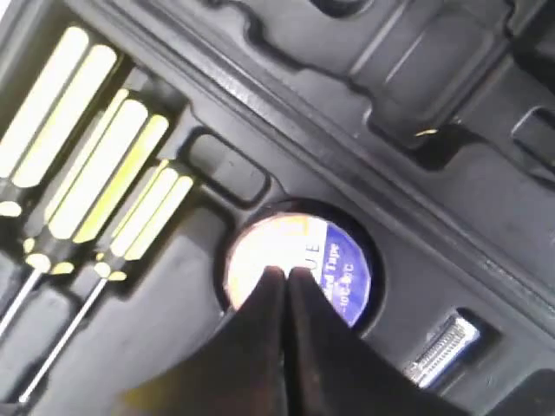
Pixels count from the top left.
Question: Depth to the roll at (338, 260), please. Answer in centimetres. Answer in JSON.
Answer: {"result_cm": 14.9}

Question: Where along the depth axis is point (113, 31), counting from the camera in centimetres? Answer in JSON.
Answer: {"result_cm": 14.3}

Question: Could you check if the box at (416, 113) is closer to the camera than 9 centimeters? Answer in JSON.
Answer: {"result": false}

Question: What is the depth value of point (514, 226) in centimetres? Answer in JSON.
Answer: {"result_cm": 14.1}

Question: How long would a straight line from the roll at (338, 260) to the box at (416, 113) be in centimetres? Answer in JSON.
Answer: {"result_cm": 6.1}

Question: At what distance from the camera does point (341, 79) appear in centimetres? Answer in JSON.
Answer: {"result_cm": 13.8}

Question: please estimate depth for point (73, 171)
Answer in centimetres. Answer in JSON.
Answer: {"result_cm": 15.9}

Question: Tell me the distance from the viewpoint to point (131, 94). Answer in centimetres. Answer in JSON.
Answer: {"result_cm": 15.0}

